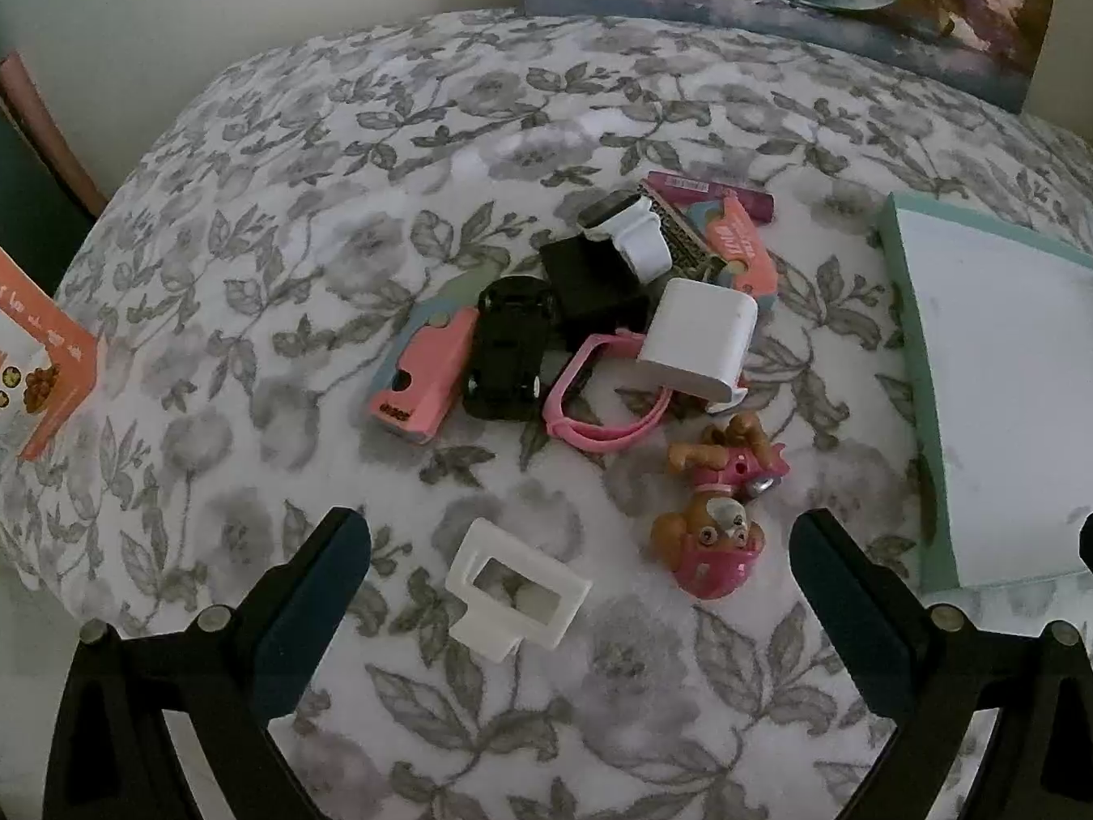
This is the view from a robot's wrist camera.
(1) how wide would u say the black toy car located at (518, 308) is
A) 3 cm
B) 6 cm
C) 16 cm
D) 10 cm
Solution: A
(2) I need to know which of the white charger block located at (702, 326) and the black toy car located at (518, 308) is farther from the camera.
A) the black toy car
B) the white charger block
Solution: A
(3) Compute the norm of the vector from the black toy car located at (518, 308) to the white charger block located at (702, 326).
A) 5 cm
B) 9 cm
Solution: B
